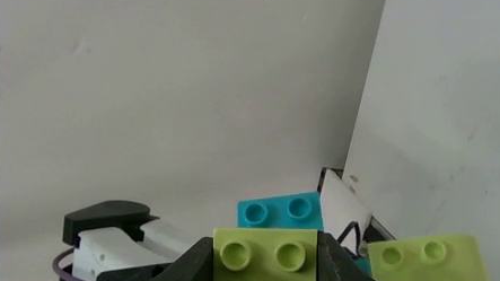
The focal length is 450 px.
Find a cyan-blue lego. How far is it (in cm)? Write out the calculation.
Pixel: (287, 210)
Edge pixels: (237, 211), (321, 211)
Span in pixels = 321 - 237 = 84 px
Actual span ~ 3.2 cm
Distance from the camera = focal length * actual span / span in pixels = 450 * 3.2 / 84 = 17.1 cm
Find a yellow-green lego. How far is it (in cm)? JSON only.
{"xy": [264, 266], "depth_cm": 13.4}
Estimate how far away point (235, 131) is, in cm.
76.4
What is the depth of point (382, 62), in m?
0.66
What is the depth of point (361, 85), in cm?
79.6
